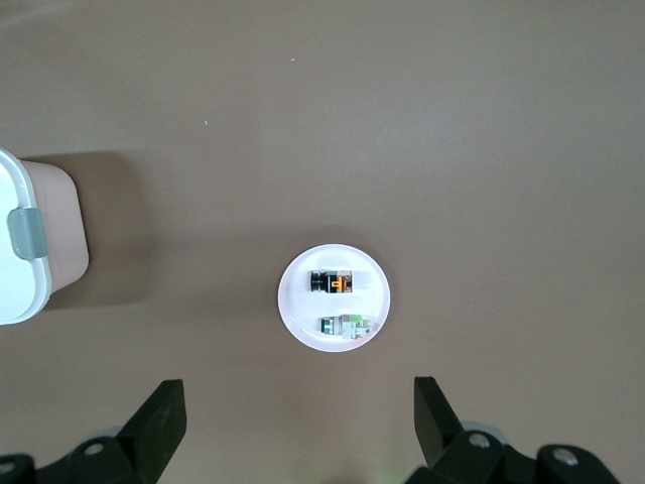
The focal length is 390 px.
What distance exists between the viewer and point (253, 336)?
674 mm

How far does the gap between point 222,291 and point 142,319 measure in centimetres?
15.1

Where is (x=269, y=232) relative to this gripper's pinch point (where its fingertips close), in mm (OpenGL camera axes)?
(-80, 78, -480)

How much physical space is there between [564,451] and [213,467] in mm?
770

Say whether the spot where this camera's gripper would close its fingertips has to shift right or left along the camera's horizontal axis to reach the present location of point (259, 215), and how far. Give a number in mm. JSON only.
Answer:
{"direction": "left", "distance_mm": 96}

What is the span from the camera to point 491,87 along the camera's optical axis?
0.595 m

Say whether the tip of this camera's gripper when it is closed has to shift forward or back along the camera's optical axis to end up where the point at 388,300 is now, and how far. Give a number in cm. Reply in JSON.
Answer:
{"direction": "forward", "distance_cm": 47.9}

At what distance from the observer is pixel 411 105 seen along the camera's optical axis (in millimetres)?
603

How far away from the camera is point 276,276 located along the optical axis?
65.6 centimetres

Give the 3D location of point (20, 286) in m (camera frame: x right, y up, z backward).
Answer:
(-0.396, -0.056, -0.503)

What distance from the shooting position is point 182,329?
67.5cm

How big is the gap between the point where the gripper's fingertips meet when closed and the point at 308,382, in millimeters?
553

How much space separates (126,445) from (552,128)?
0.684 metres

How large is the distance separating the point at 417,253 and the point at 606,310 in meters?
0.334

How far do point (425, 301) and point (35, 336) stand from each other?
27.03 inches

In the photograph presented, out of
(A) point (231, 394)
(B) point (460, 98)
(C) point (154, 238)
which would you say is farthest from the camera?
(A) point (231, 394)

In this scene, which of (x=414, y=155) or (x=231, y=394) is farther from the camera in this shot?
(x=231, y=394)

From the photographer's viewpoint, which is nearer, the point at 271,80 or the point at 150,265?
the point at 271,80

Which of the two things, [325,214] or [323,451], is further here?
[323,451]

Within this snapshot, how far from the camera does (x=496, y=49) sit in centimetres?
58.6

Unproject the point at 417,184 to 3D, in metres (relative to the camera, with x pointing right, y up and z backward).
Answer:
(0.149, 0.095, -0.623)

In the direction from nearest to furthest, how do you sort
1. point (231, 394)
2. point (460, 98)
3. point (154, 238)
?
point (460, 98) → point (154, 238) → point (231, 394)

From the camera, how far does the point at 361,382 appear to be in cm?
68.3

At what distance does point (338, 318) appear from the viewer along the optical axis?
0.656 meters

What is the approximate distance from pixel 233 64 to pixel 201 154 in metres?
0.149

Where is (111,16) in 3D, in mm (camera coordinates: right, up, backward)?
(-327, 348, -593)

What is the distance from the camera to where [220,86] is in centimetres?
60.6
